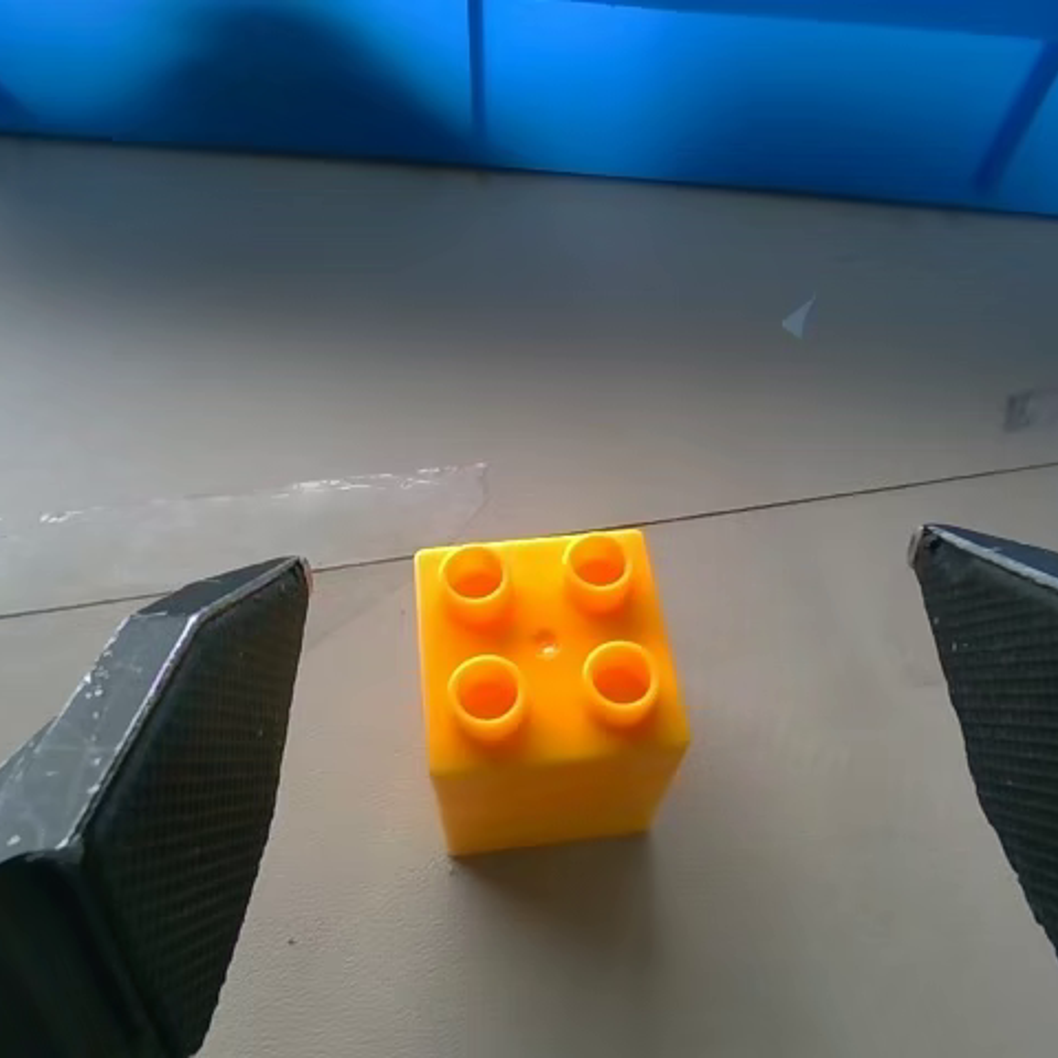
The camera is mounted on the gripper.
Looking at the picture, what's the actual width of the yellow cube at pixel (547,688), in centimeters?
3.0 cm
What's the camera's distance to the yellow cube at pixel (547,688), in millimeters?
103 mm
